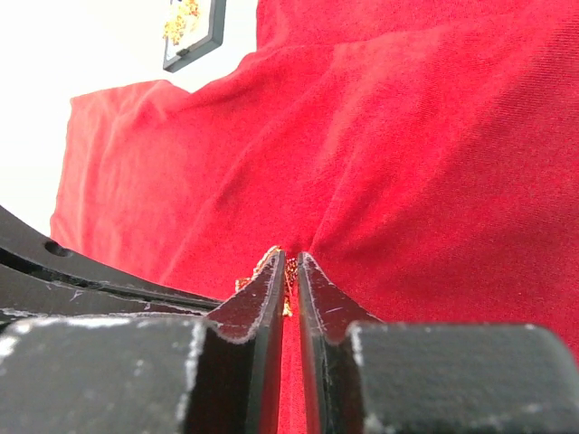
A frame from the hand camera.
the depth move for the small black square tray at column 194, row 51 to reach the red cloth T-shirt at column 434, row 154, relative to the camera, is closer
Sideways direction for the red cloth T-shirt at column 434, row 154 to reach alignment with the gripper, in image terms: left.
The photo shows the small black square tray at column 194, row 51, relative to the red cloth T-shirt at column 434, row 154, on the left.
